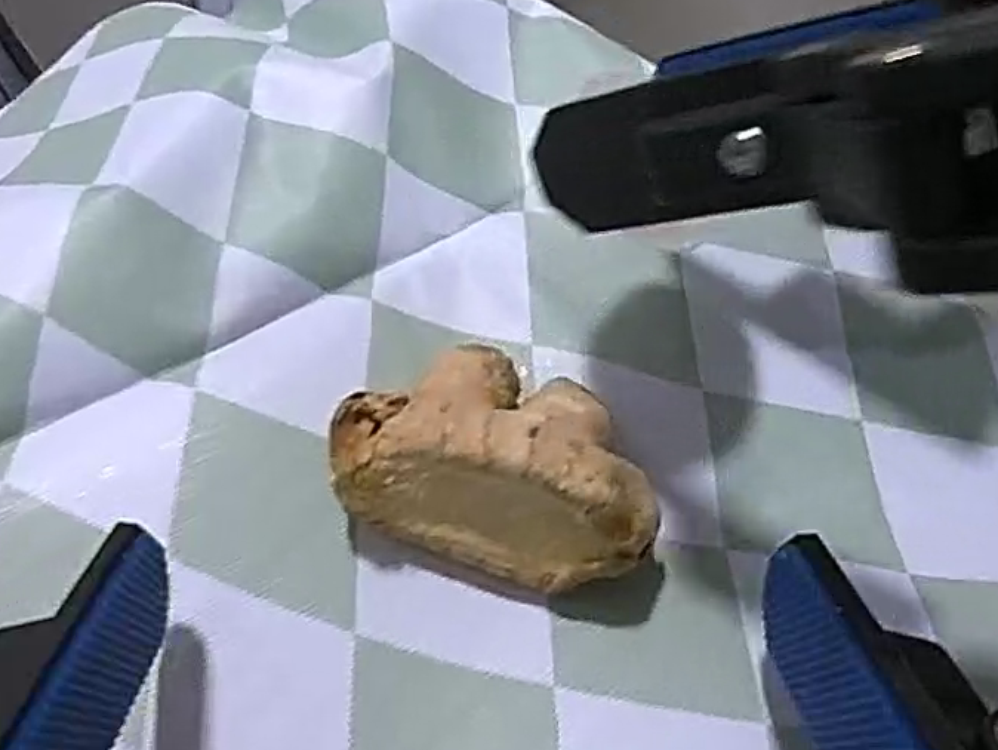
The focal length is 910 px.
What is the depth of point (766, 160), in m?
0.094
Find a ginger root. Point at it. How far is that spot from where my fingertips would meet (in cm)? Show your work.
Where the fingertips would meet: pixel (456, 535), depth ≈ 13.1 cm
Ginger root: pixel (495, 478), depth ≈ 12.4 cm
Ahead = object depth − fingertip depth = 12.4 − 13.1 = -0.7 cm
Right of the fingertips ≈ 0.5 cm
Down from the fingertips ≈ -1.0 cm
Straight-line distance = √(ahead² + right² + down²) = √((-0.7)² + 0.5² + (-1.0)²) = 1.3 cm
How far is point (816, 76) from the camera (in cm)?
8.2
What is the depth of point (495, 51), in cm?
20.2
